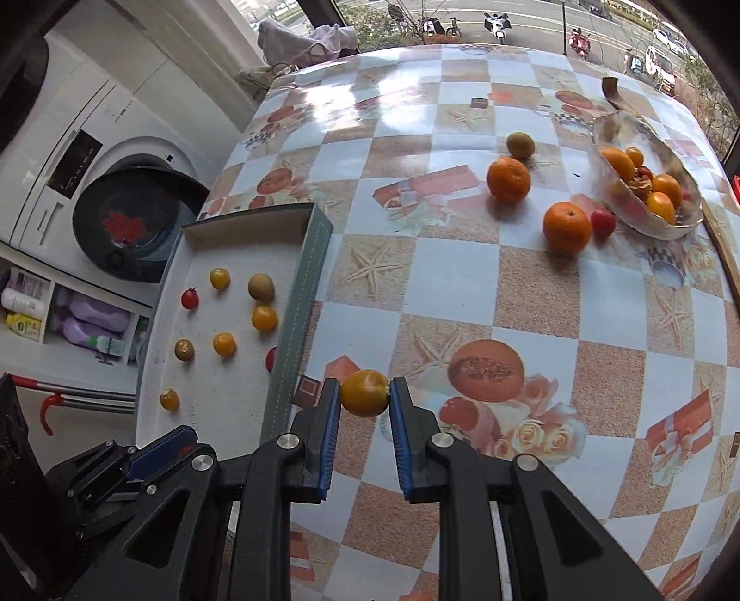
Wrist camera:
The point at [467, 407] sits 171 mm from the camera.
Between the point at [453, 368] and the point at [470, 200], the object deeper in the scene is the point at [470, 200].
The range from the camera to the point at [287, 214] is 241 mm.
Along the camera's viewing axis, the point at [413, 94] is 269 mm out.
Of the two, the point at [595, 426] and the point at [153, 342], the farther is the point at [153, 342].
